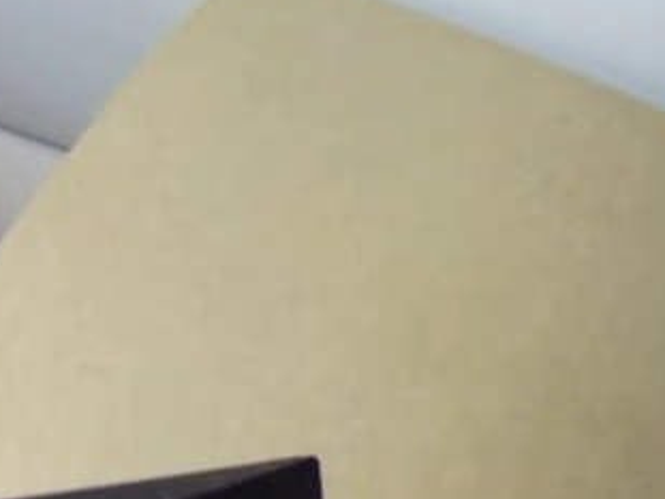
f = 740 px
Question: How far is the spot at pixel x=204, y=292 from where the picture was taken?
Answer: 420 mm from the camera.

Question: What's the camera's distance to the spot at pixel x=330, y=121?
Answer: About 518 mm.

Question: camera to the spot at pixel x=257, y=127 distance pls
Answer: Depth: 504 mm.

Question: I'd like the distance from the camera to the spot at pixel x=629, y=330.
Answer: 442 mm or so.

Question: How far are the spot at pixel x=304, y=320 and the spot at pixel x=257, y=127 from each other?
Answer: Just about 154 mm.

Question: If you measured from the camera, would the spot at pixel x=569, y=251 or the spot at pixel x=492, y=472 be closer?
Answer: The spot at pixel x=492, y=472 is closer to the camera.

